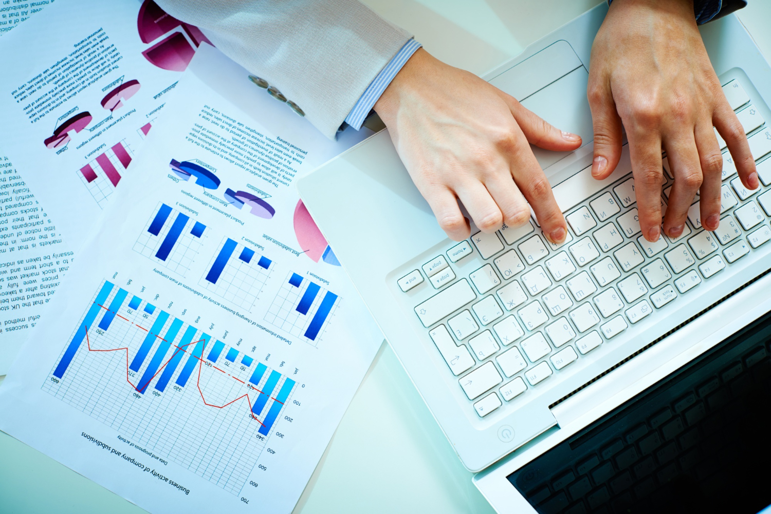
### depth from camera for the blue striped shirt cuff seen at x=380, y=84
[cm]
34.4

